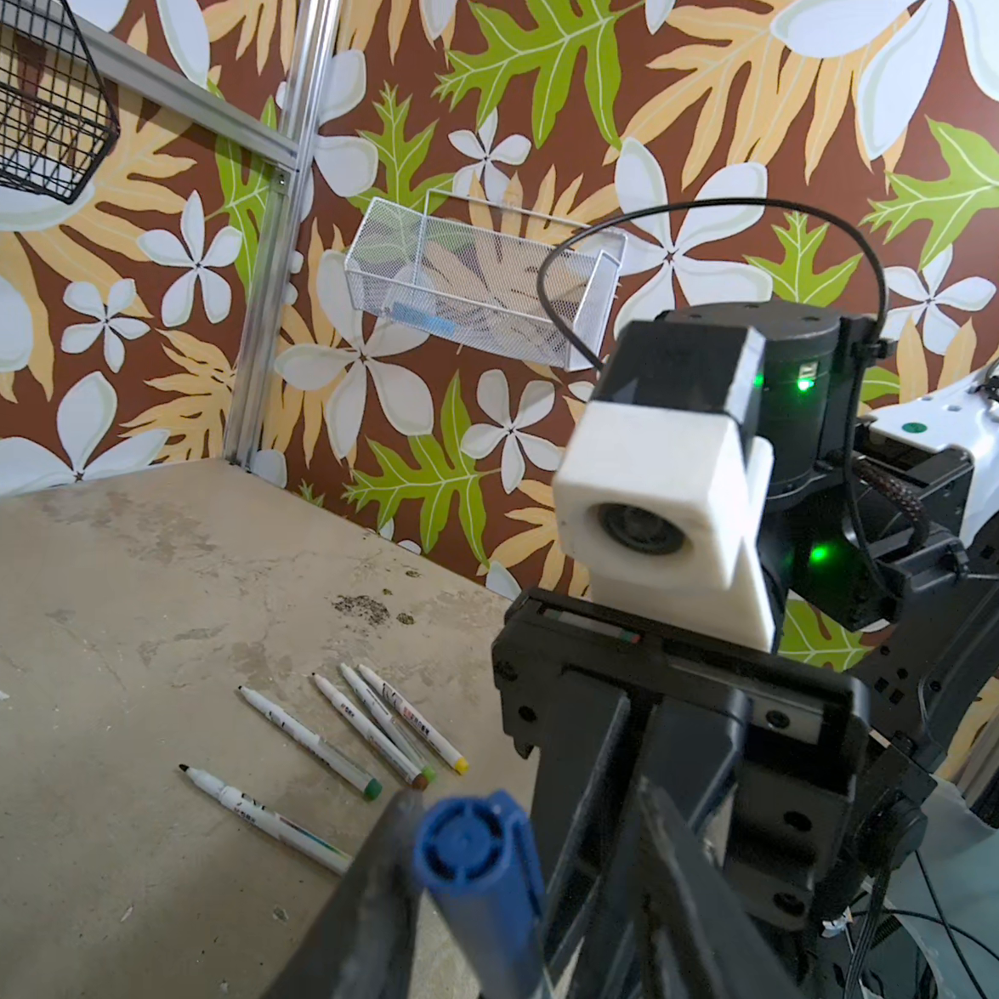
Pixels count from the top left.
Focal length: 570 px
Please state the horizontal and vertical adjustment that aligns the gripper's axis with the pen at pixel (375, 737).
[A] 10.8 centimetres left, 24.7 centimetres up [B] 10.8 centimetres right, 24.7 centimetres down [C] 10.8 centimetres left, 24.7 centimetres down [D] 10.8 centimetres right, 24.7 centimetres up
C
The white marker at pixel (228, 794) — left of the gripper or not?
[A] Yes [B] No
A
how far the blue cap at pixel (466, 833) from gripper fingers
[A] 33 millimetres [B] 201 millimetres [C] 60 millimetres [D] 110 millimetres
A
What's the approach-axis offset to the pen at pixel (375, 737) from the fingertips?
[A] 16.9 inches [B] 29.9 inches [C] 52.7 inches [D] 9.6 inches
D
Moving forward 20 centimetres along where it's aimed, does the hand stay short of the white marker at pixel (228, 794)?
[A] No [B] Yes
A
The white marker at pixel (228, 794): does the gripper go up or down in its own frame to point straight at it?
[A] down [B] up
A
